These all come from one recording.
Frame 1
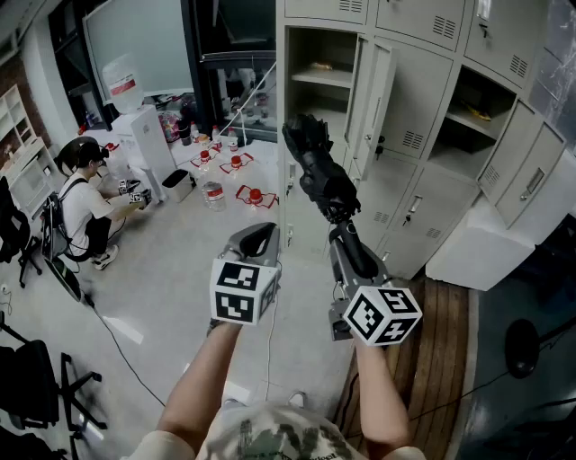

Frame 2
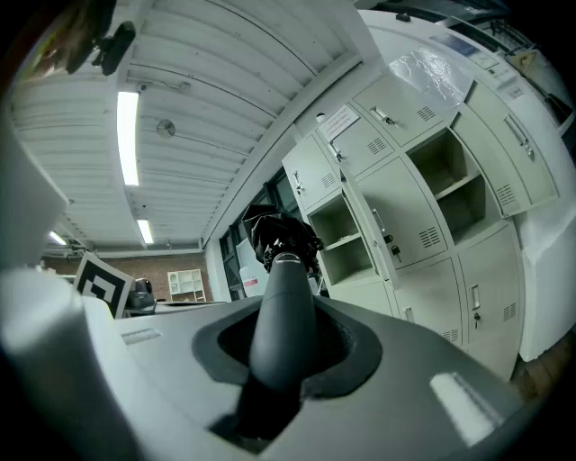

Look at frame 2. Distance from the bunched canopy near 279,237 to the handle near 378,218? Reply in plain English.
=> 52 centimetres or so.
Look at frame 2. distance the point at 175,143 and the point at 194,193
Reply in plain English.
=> ~110 centimetres
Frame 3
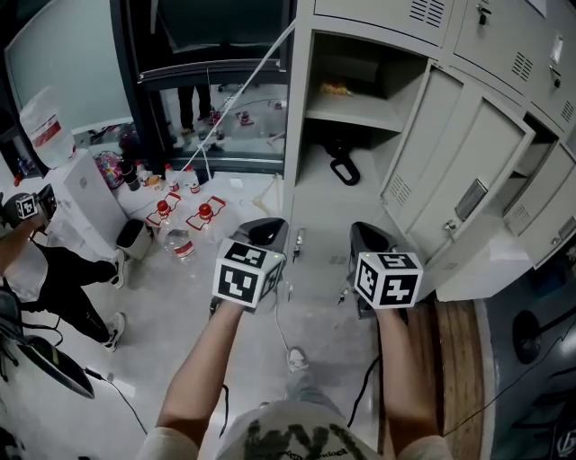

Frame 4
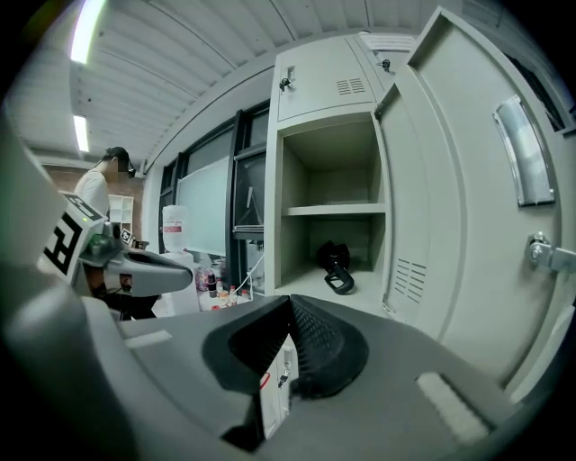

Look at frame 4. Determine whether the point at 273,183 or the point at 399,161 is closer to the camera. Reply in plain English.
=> The point at 399,161 is closer.
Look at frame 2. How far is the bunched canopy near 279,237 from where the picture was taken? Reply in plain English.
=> Roughly 14 centimetres from the viewpoint.
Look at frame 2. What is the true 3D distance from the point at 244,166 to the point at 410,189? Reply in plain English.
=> Looks like 219 centimetres.
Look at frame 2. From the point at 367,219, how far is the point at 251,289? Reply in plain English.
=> 169 centimetres
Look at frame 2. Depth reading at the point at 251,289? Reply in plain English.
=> 165 centimetres, roughly.
